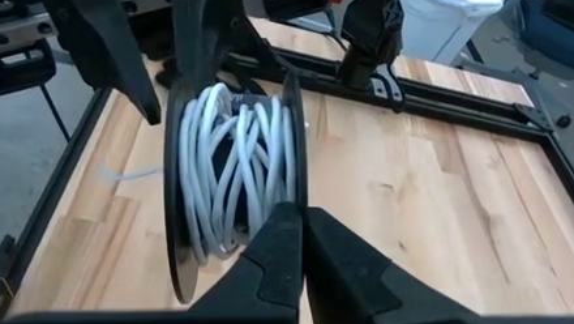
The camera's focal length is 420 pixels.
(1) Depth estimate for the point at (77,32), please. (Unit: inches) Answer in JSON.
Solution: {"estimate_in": 6.8}
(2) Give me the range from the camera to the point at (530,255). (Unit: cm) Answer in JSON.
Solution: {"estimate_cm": 58.4}
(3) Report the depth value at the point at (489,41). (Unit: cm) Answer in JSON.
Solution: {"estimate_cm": 277.2}
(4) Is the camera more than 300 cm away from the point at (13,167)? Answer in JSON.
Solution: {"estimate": false}
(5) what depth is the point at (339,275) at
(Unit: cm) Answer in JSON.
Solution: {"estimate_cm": 7.2}
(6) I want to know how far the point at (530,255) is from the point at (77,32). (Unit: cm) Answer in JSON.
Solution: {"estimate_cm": 61.0}
